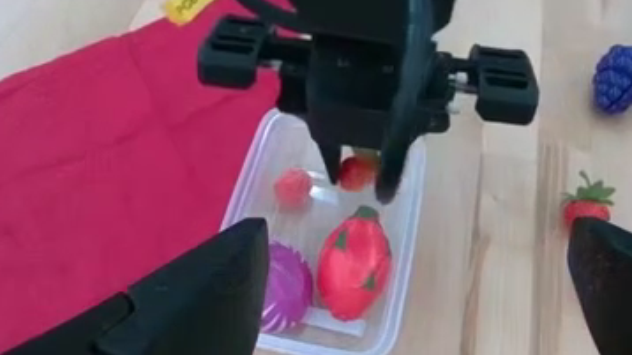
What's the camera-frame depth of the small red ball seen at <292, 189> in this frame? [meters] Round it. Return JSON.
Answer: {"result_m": 0.43}
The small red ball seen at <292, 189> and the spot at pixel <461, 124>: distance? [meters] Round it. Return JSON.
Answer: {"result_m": 0.16}
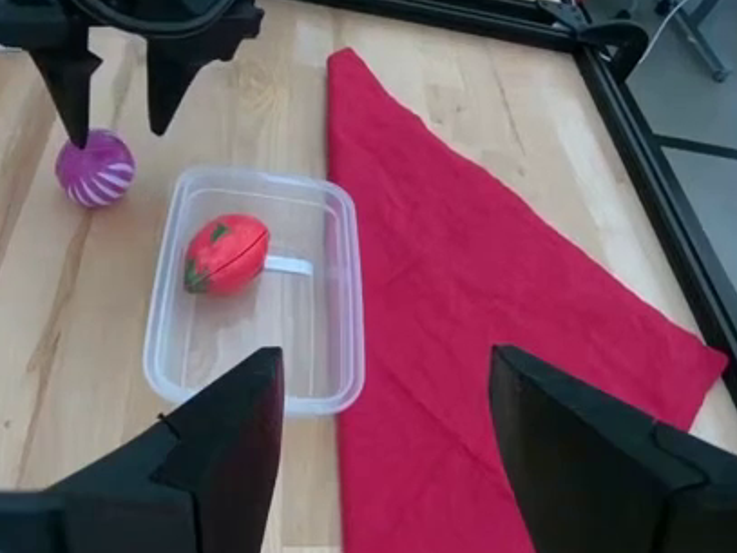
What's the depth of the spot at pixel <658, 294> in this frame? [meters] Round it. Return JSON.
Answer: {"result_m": 0.51}
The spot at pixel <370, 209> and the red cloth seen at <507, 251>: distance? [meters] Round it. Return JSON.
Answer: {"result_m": 0.12}
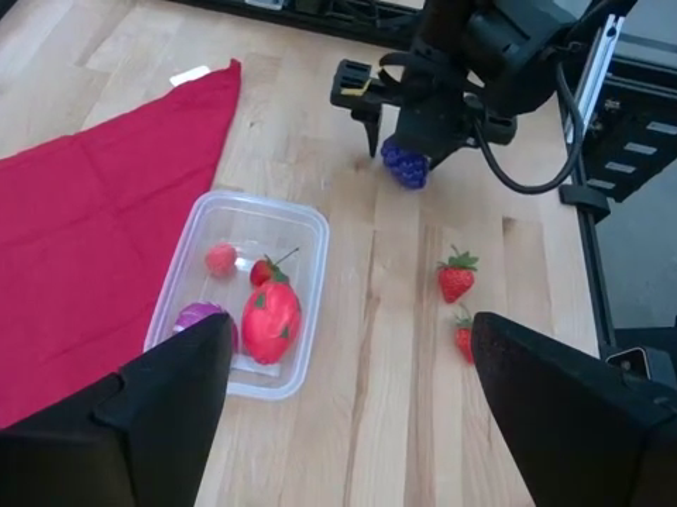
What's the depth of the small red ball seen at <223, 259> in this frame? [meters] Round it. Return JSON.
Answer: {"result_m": 0.41}
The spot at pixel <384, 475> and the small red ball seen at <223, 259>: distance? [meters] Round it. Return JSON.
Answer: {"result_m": 0.22}
